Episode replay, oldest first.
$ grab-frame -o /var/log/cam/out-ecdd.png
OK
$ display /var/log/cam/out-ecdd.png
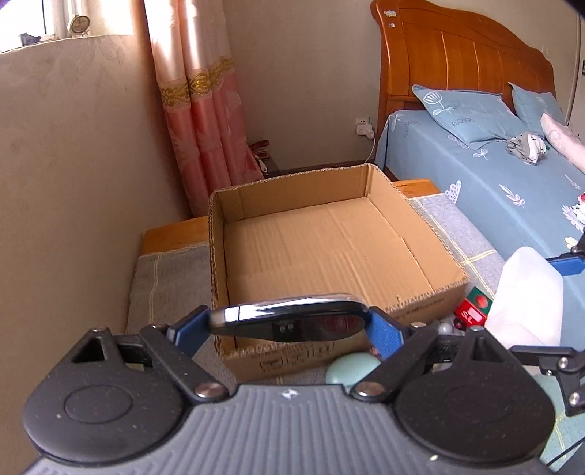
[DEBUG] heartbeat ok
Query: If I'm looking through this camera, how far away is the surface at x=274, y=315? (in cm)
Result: 12.7
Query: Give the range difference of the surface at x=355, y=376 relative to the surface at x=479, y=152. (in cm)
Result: -59.5
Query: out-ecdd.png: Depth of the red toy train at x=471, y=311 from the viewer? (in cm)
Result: 24.8
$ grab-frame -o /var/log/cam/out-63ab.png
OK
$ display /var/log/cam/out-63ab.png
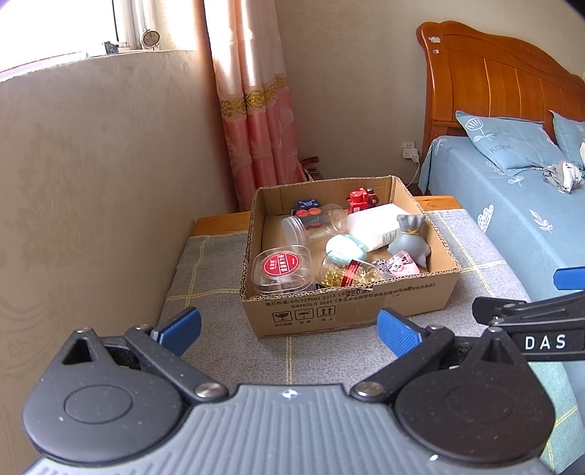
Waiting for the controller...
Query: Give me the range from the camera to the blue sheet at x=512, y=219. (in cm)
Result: 65.3
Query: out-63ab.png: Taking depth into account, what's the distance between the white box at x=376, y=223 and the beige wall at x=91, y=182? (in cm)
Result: 37.8
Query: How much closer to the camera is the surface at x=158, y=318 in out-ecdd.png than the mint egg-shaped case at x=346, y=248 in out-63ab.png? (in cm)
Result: 6.0
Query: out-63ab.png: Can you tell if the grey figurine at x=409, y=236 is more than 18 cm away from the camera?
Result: yes
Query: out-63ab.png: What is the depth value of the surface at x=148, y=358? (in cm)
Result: 7.1
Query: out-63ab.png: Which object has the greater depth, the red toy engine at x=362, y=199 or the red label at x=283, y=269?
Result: red toy engine
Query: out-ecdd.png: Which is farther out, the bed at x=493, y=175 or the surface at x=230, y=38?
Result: surface at x=230, y=38
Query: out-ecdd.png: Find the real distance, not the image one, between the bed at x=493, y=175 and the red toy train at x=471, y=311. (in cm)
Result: 75.2
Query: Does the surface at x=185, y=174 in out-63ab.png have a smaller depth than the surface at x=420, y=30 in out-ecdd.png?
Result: yes
